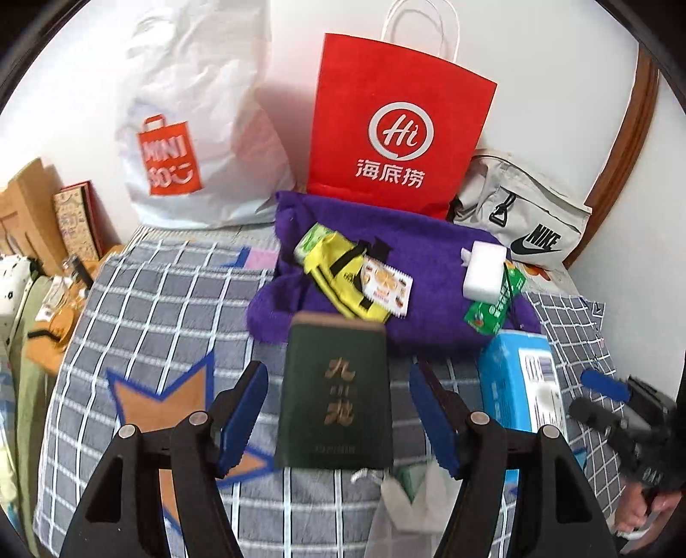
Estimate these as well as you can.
From the camera, how far is the red paper bag at 399,124 in cm? ~27.4 cm
Range to the surface at 329,133 in cm? ~29.2 cm
I need to know which is nearer the camera, the purple towel at 429,249 or the yellow pouch at 338,275. the yellow pouch
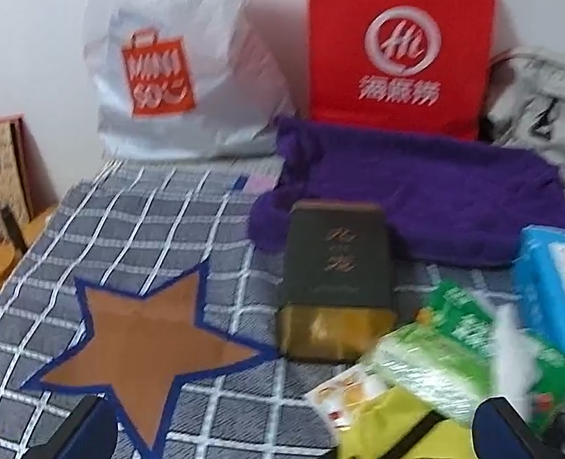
From the camera, how far is the surface at 341,335 in cm? ~27.9 cm
Range to the dark tea box at 338,283 in cm? ~27.8 cm
I need to know which is nearer the camera, the red paper bag at 400,33 or the green tissue pack at 470,359. the green tissue pack
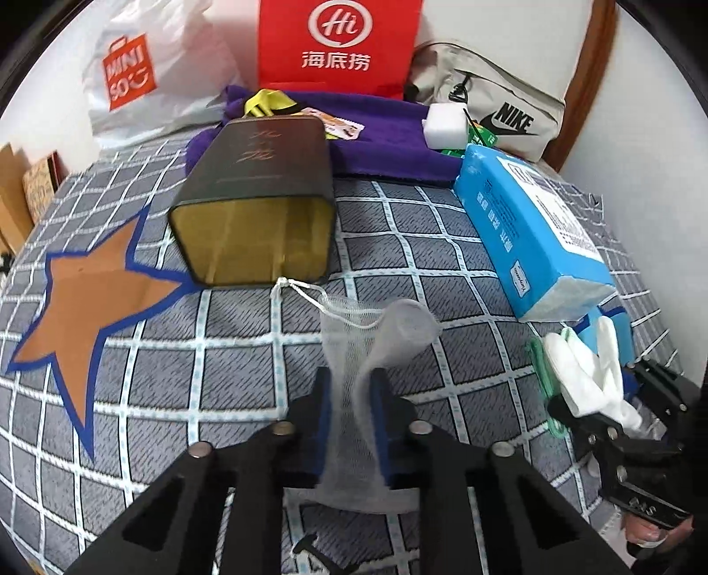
From the camera, how far is the surface at 210,214 in cm? ~10.3 cm
Range to the grey checked bed cover at 443,274 in cm? ~17.6 cm
I need to know which is nearer the camera, the surface at 252,371 or the surface at 151,197. the surface at 252,371
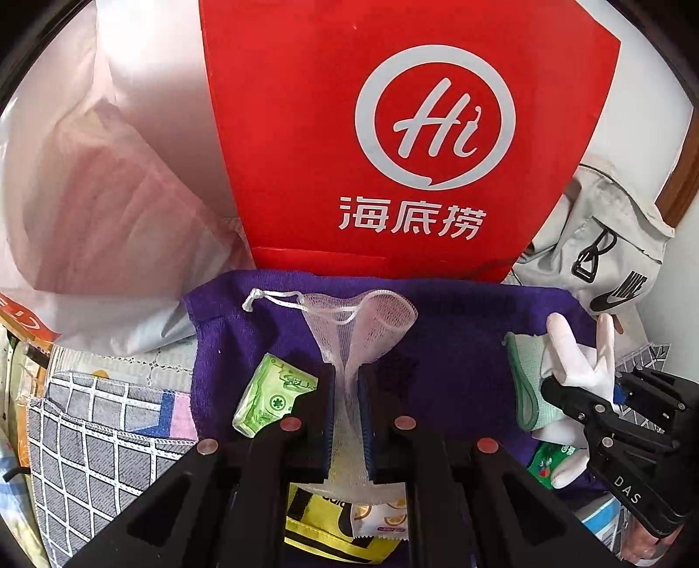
From the camera, how far is the purple towel at 458,349 in cm? ~20.7 cm
Range to the red paper bag at 415,131 in cm? ~10.9 cm
I need to know which is nearer the camera, the surface at 276,152 or the surface at 181,105. the surface at 276,152
